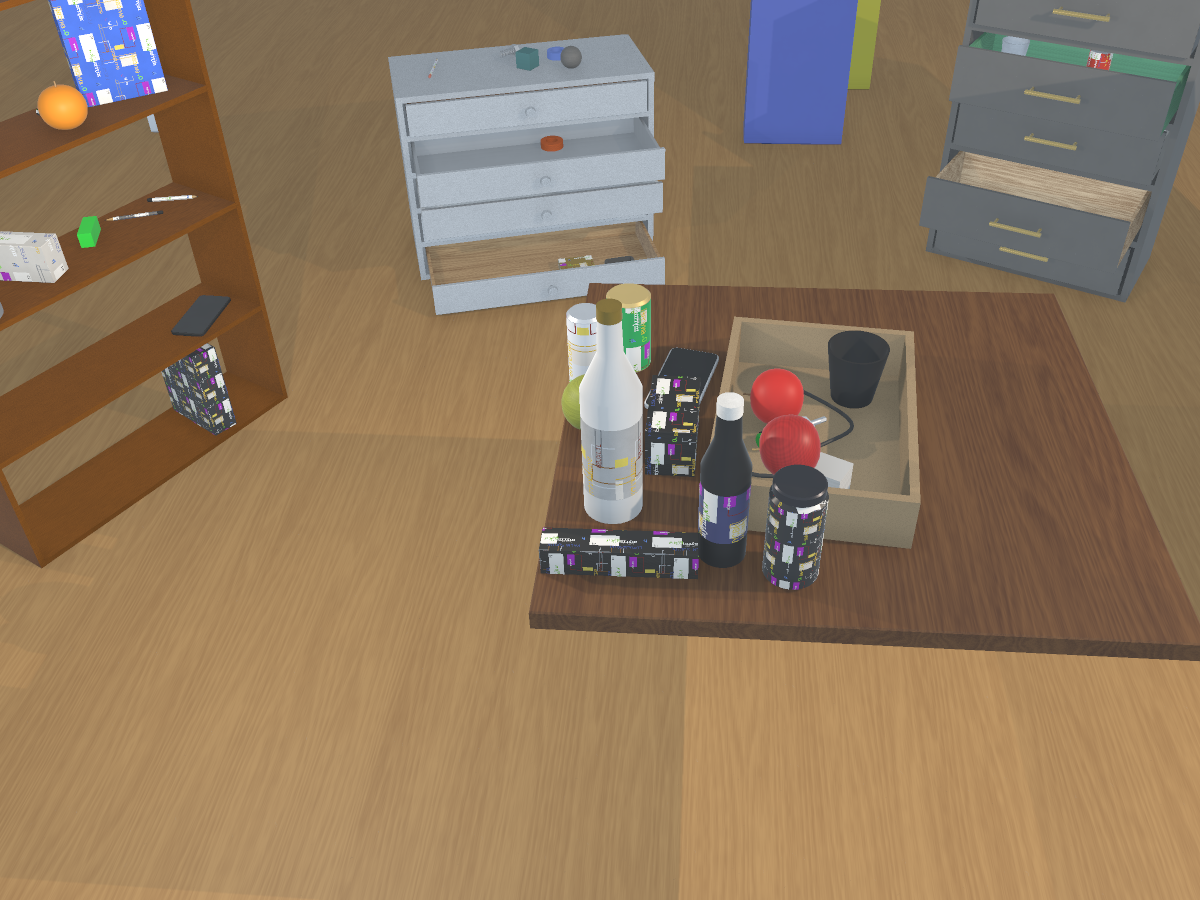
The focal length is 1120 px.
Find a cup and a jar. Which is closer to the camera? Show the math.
Cup: at (852, 376), depth ≈ 155.3 cm
Jar: at (795, 526), depth ≈ 125.6 cm
Comparison: 125.6 < 155.3
Closer to the camera: jar
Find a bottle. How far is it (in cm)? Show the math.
Pixel: (725, 488)
Edge pixels: (700, 478), (750, 481)
Size in the image = √((750 − 700)² + (481 − 478)²) = 50 px
Physical size ≈ 5.7 cm
Distance = focal length × physical size / size in the image = 1120 × 5.7 / 50 = 127.7 cm
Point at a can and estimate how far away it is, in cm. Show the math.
Pixel: (635, 322)
Edge pixels: (624, 284), (650, 362)
Size in the image = √((650 − 624)² + (362 − 284)²) = 82 px
Physical size ≈ 12.7 cm
Distance = focal length × physical size / size in the image = 1120 × 12.7 / 82 = 173.5 cm
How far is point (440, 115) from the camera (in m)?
2.85
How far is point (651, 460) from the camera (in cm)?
148.2
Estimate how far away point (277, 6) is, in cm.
509.8
